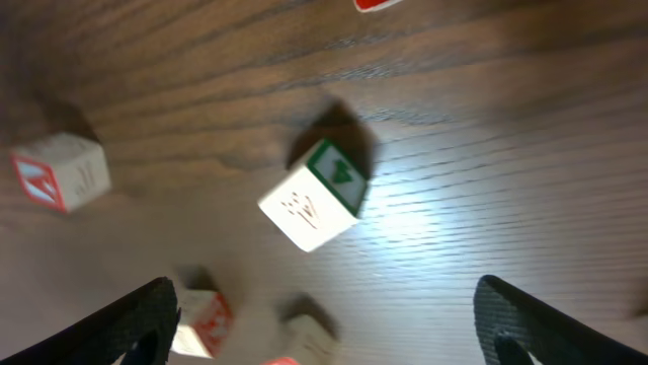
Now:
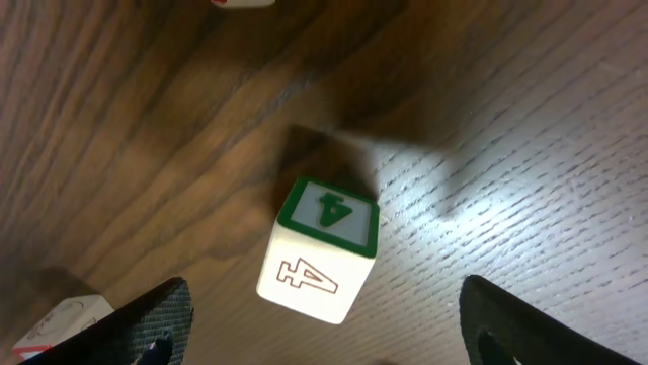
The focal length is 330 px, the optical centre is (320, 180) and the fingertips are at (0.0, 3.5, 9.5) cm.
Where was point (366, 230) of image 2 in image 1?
[357, 198]
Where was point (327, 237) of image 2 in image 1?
[333, 190]
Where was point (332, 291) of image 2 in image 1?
[315, 227]
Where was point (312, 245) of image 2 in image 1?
[321, 191]
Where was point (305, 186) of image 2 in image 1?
[327, 147]
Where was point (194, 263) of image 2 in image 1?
[202, 159]
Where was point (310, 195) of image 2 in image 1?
[330, 155]
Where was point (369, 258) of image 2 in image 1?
[354, 217]
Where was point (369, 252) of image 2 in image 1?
[355, 214]
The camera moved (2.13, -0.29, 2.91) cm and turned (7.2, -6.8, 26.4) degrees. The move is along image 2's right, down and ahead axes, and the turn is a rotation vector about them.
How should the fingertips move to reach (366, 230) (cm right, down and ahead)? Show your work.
In image 1: (357, 198)
Lens distortion: small
Corrected for the turn = (357, 198) rotated by (-7.2, 6.8, -26.4) degrees = (411, 211)
Parallax in x = 411 − 366 = 45 px
Pixels from centre = 411 − 320 = 91 px
Depth = (focal length × move right − pixels from centre × move ahead) / parallax = (330 × 2.13 − 91 × 2.91) / 45 = (702.9 − 264.81) / 45 = 438.09 / 45 = 9.7 cm
Right of the camera = (x − centre x) × depth / focal length = (366 − 320) × 9.7 / 330 = 1.4 cm
Down from the camera = (y − centre y) × depth / focal length = (230 − 180) × 9.7 / 330 = 1.5 cm
Offset = (right, down, depth) − fingertips = (1.4, 1.5, 9.7) − (0.0, 3.5, 9.5) = (1.4, -2.0, 0.2) cm
Would closing now pinch that exact spot? maybe
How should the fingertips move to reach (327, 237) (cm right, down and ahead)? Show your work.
In image 1: (333, 190)
Lens distortion: small
Corrected for the turn = (333, 190) rotated by (-7.2, 6.8, -26.4) degrees = (384, 215)
Parallax in x = 384 − 327 = 57 px
Pixels from centre = 384 − 320 = 64 px
Depth = (focal length × move right − pixels from centre × move ahead) / parallax = (330 × 2.13 − 64 × 2.91) / 57 = (702.9 − 186.24) / 57 = 516.66 / 57 = 9.1 cm
Right of the camera = (x − centre x) × depth / focal length = (327 − 320) × 9.1 / 330 = 0.2 cm
Down from the camera = (y − centre y) × depth / focal length = (237 − 180) × 9.1 / 330 = 1.6 cm
Offset = (right, down, depth) − fingertips = (0.2, 1.6, 9.1) − (0.0, 3.5, 9.5) = (0.2, -1.9, -0.4) cm
Would closing now pinch that exact spot? no
